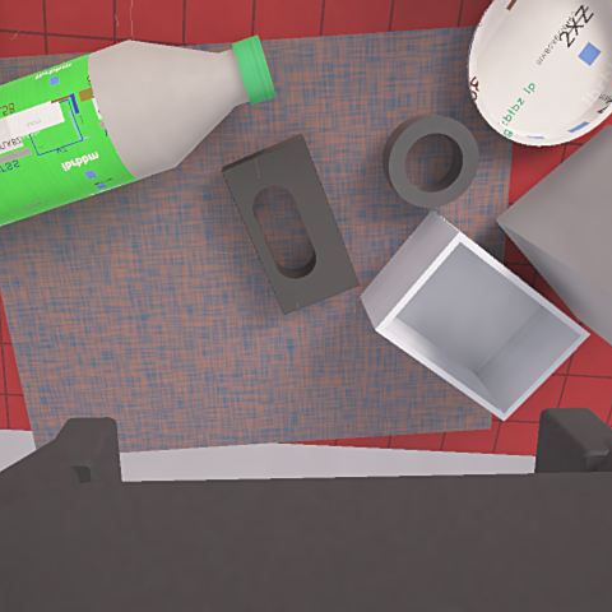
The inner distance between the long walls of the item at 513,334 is 2.4 inches.
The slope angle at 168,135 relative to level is 40°.
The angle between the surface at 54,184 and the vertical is 54°.
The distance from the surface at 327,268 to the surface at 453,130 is 4.0 inches.
